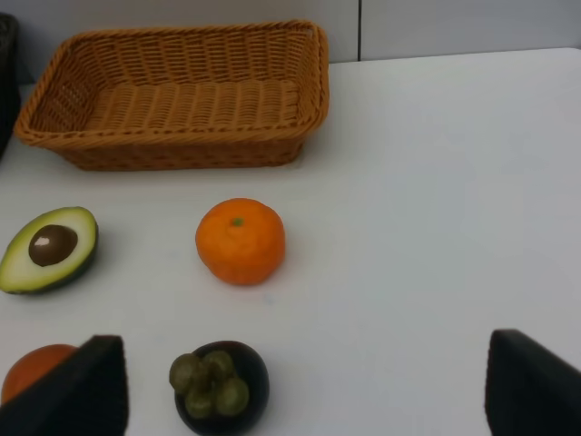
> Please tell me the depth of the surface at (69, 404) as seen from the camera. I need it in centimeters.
9 cm, roughly.
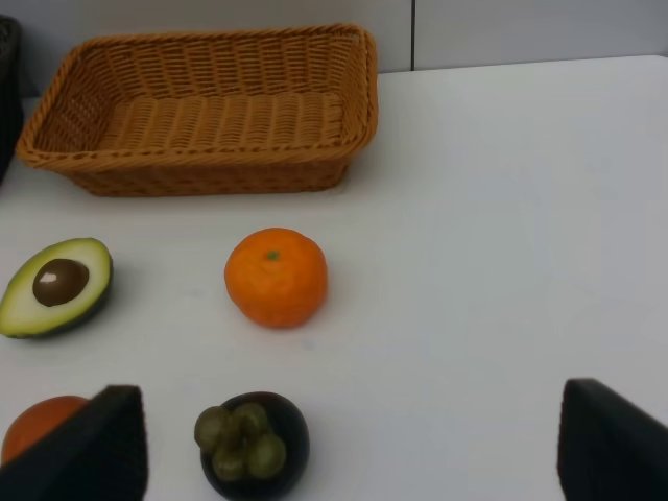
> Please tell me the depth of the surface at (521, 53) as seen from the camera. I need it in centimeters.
65 cm, roughly.
